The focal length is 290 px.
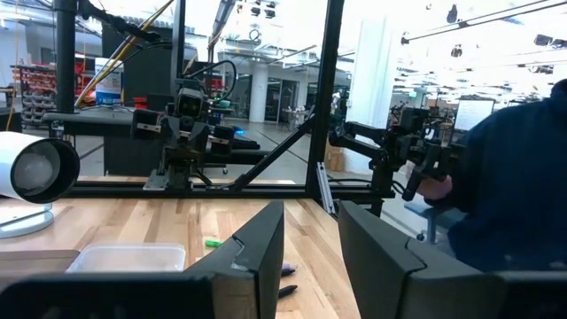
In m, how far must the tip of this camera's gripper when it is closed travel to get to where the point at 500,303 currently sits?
0.075

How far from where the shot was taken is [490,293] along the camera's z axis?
0.123 ft

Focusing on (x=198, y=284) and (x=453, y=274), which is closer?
(x=198, y=284)

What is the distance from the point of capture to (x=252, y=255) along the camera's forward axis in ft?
0.211

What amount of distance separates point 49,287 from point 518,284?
58 millimetres

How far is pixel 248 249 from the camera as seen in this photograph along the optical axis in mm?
67

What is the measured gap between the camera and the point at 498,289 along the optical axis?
0.119 ft

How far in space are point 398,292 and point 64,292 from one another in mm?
59

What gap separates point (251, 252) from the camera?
0.066 metres

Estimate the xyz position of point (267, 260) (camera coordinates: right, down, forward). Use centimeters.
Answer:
(-0.4, 2.3, 6.7)

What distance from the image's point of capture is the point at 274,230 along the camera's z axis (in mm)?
78

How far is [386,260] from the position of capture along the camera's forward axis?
0.217 ft

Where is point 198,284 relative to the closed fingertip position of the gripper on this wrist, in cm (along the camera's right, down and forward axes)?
(-2.1, -0.4, -7.5)

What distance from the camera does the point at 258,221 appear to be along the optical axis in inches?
3.32

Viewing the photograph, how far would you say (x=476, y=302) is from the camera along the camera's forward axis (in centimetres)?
4.0

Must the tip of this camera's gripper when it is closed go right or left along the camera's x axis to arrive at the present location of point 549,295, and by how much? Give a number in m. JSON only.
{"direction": "right", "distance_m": 0.023}

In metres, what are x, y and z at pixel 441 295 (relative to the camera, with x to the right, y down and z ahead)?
(0.026, 0.022, 0.047)

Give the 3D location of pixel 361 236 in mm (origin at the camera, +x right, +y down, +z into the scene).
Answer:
(21, 21, 81)

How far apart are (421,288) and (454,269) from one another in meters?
0.011

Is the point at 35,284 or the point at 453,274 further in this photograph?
the point at 453,274

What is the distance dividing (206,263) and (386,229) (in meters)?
0.048

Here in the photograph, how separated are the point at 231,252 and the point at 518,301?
0.052m

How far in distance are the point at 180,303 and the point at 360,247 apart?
5.8 centimetres
